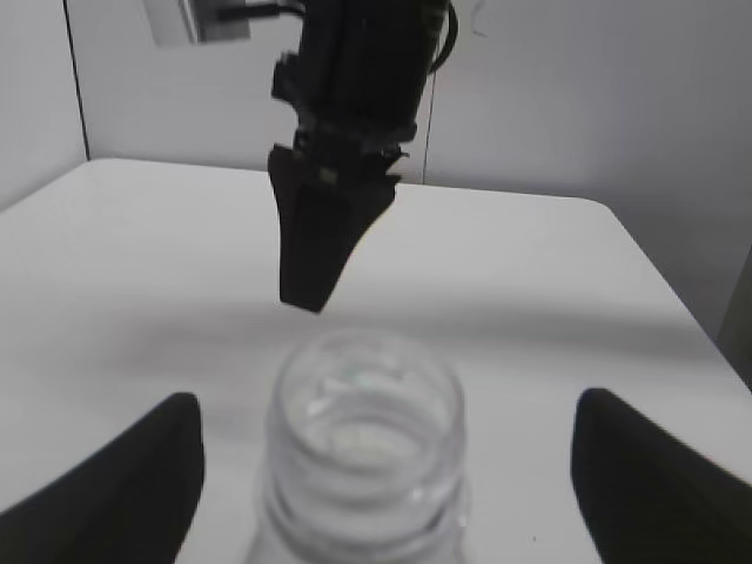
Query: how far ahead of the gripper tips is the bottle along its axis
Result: approx. 13.1 centimeters
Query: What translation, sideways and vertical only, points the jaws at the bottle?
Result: left: 0.9 centimeters / down: 12.4 centimeters
